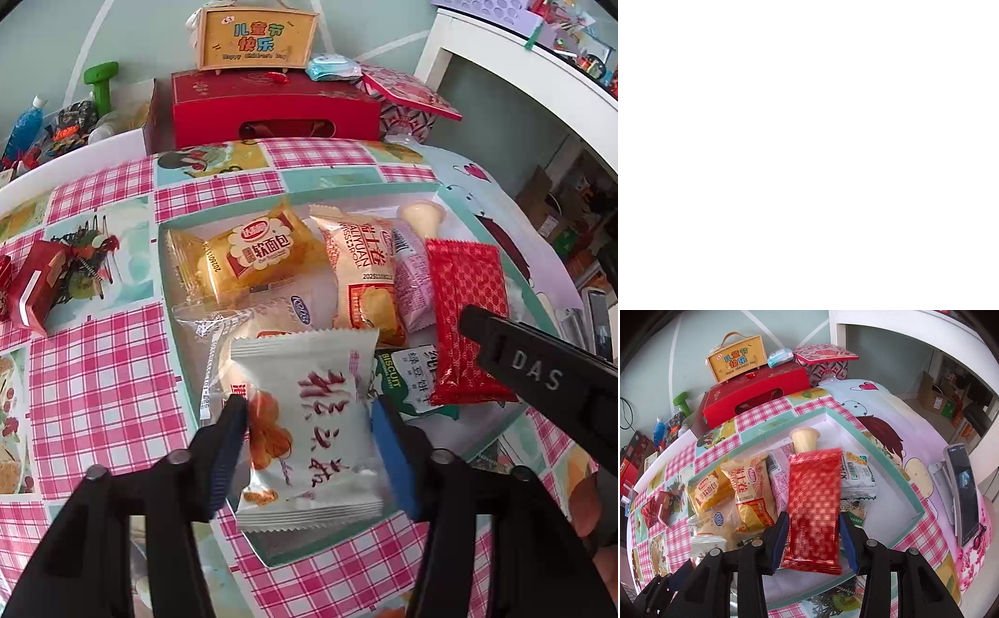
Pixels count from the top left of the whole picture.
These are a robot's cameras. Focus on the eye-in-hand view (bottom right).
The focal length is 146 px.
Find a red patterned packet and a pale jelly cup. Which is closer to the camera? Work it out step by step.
Red patterned packet: at (814, 499), depth ~ 13.5 cm
Pale jelly cup: at (805, 437), depth ~ 19.9 cm
Depths: 13.5 < 19.9
Answer: red patterned packet
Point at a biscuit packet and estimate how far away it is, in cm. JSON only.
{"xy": [859, 475], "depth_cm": 15.1}
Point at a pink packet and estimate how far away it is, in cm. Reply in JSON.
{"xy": [778, 481], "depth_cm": 16.7}
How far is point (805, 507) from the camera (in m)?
0.135
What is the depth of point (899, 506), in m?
0.166
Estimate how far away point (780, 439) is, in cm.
24.5
